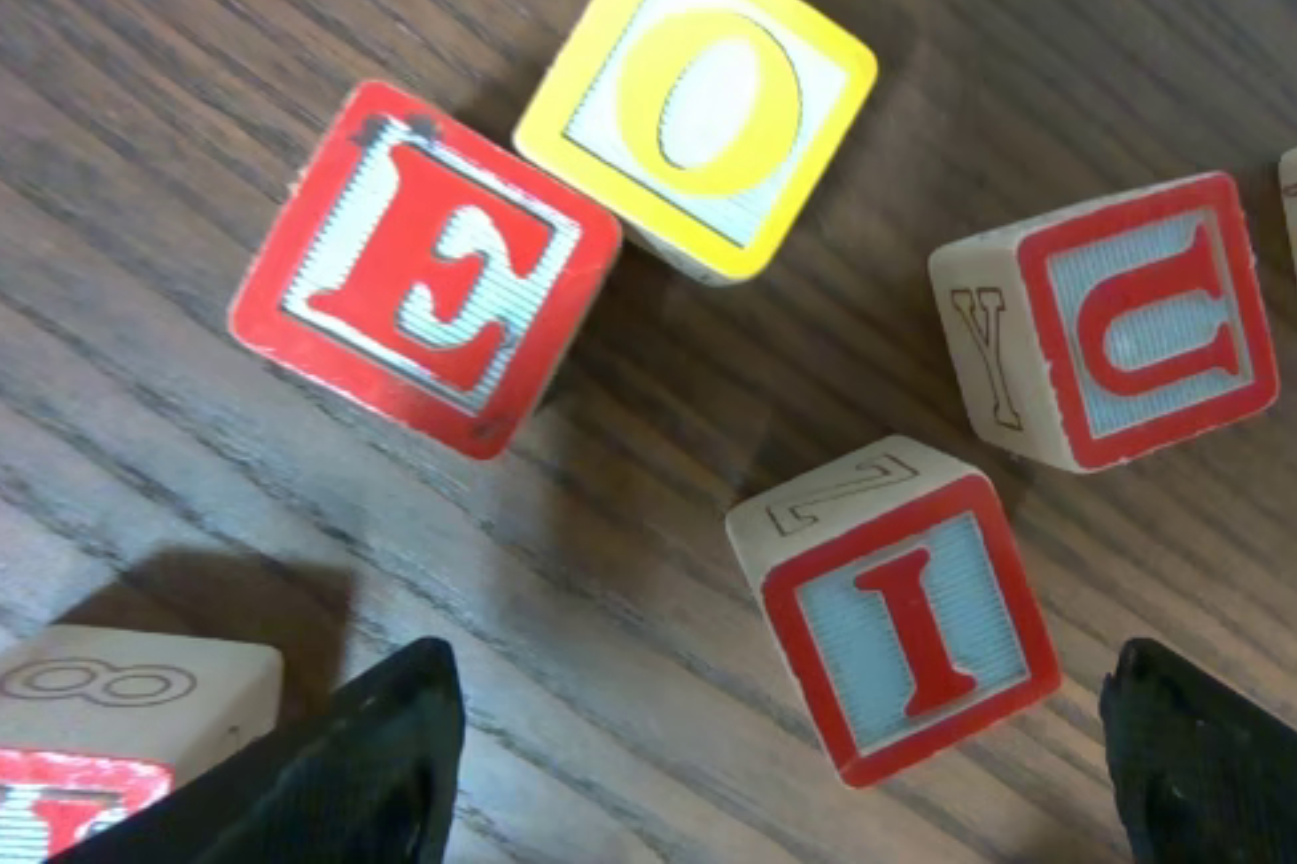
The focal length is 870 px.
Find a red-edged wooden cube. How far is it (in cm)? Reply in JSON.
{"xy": [426, 280], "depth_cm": 8.8}
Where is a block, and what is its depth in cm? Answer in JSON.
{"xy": [692, 115], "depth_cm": 9.1}
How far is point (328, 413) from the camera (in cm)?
11.6
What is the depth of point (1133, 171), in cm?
13.3
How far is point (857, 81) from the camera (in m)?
0.094
